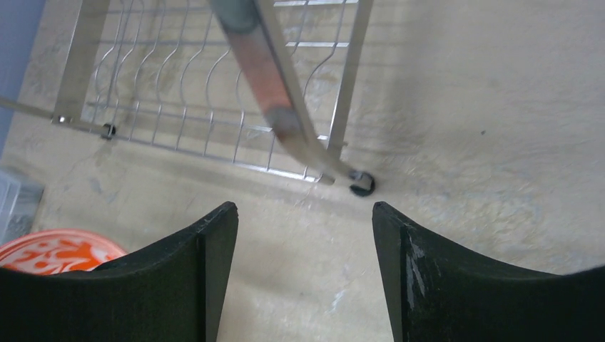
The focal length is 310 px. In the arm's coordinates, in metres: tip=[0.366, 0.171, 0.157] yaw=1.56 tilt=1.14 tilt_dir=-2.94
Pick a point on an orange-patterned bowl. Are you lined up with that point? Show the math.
Orange-patterned bowl: at (51, 252)
Where the gripper would land, going straight down: (374, 221)
Offset right in the picture: about -0.185 m
Offset up in the picture: about -0.026 m
Picture right, in the arm's axes = (cos(yaw), sin(yaw)) = (cos(1.56), sin(1.56)) = (0.011, 1.000)
Picture up, in the arm's axes = (-sin(yaw), cos(yaw)) = (-1.000, 0.011)
Move = offset right * picture right + offset up * picture up = -0.185 * (0.011, 1.000) + (-0.026) * (-1.000, 0.011) = (0.024, -0.185) m
Goal = tip + move = (0.366, 0.171) + (0.024, -0.185) = (0.390, -0.014) m
Length of the move = sqrt(0.024^2 + (-0.185)^2) = 0.187 m
Lined up (within 0.02 m)? 0.187 >= 0.02, so no
